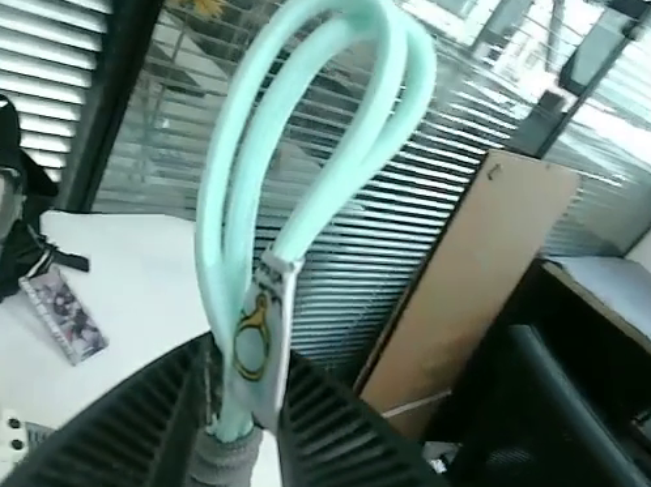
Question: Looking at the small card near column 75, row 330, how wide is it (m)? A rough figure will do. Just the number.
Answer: 0.04

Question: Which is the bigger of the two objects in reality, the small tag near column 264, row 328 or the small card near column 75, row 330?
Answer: small card

